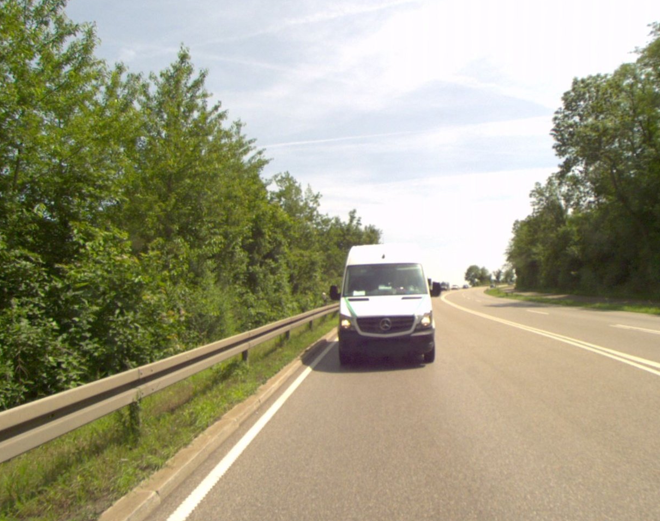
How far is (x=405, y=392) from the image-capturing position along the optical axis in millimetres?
7641

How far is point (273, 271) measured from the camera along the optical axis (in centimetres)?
2244

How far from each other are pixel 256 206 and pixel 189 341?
891 cm

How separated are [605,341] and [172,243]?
11.3 metres

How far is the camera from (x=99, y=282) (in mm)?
8719

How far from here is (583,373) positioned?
852cm

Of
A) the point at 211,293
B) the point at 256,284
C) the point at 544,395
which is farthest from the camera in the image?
the point at 256,284

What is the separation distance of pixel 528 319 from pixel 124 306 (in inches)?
697

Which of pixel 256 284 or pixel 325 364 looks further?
pixel 256 284

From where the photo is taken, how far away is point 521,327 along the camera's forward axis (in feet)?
57.0

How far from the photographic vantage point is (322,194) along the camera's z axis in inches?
1506

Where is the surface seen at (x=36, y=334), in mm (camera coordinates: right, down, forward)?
(-3730, 979, 6805)

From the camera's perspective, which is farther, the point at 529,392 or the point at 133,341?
the point at 133,341

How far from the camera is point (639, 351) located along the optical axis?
10.5 metres

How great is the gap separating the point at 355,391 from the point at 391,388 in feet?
1.99

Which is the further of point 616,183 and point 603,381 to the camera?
point 616,183

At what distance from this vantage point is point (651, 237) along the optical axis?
3729cm

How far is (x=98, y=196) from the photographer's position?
31.0 ft

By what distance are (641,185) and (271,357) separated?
37.6m

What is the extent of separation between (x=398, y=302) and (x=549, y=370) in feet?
10.6

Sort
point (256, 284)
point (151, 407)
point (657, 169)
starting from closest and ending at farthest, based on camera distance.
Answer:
point (151, 407) → point (256, 284) → point (657, 169)

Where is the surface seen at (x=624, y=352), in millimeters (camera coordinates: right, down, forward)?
(6694, 2093, 10470)

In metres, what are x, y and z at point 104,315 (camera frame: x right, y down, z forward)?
(-3.53, 0.91, 8.31)
